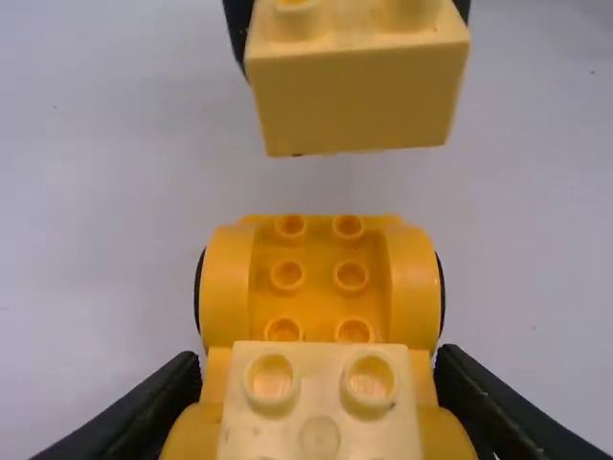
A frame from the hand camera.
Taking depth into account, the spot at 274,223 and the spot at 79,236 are 78 millimeters apart.
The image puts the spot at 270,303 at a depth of 91 millimeters.
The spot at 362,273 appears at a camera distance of 95 millimeters.
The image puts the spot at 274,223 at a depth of 102 millimeters.
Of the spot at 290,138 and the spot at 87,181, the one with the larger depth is the spot at 87,181.
